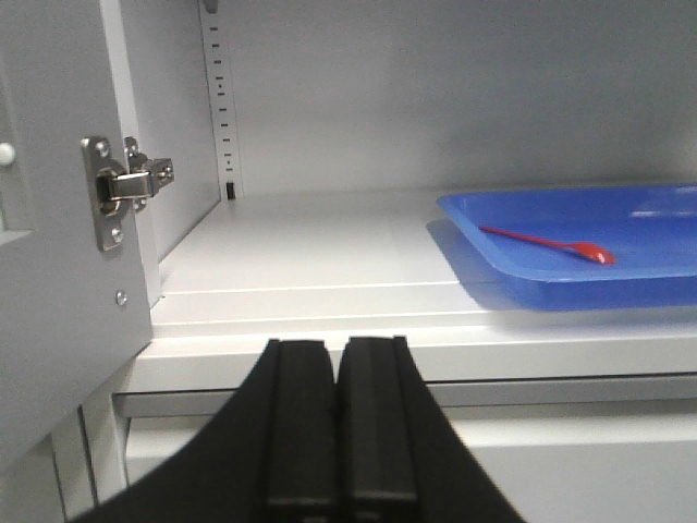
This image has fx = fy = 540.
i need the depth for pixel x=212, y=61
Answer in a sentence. The depth of pixel x=212, y=61 is 70 cm.
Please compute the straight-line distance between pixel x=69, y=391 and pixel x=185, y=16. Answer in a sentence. In the real scene, pixel x=69, y=391 and pixel x=185, y=16 are separated by 48 cm, point to point.
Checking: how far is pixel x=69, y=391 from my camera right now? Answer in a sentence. Measured from the camera, pixel x=69, y=391 is 26 cm away.
